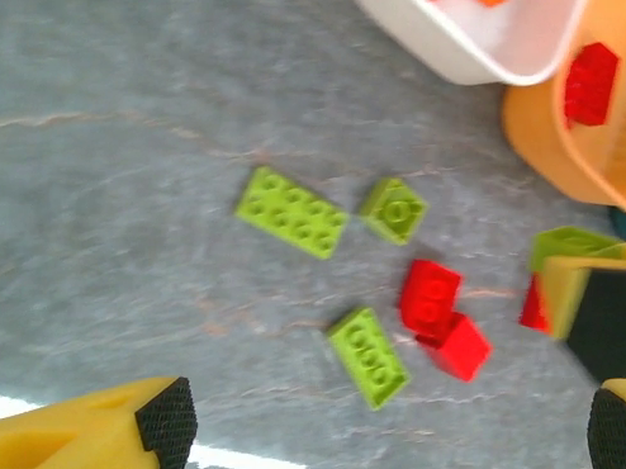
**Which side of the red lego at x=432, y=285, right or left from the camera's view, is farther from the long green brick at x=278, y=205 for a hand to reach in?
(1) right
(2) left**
1

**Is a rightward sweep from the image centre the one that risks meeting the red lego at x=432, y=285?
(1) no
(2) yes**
2

